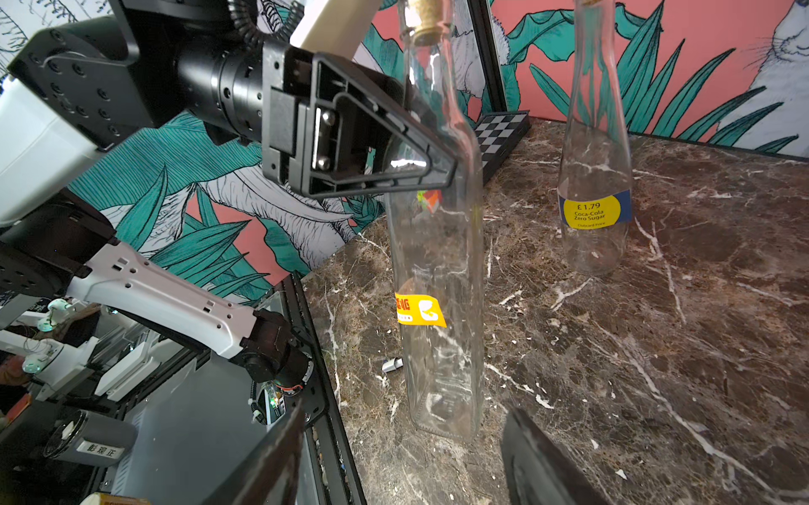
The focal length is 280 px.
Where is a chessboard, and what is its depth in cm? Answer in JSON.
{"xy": [501, 128], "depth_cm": 68.0}
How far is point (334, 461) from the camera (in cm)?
40.7
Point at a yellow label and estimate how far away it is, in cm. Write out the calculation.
Pixel: (417, 307)
Edge pixels: (396, 308), (441, 311)
Apparent size = √((441 − 396)² + (311 − 308)²) = 45 px
Physical size ≈ 2.9 cm
Depth = focal length × physical size ÷ apparent size = 280 × 2.9 ÷ 45 = 18.0 cm
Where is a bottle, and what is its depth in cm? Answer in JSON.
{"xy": [594, 190], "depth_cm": 31.1}
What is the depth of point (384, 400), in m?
0.431
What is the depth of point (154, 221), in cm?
58.8
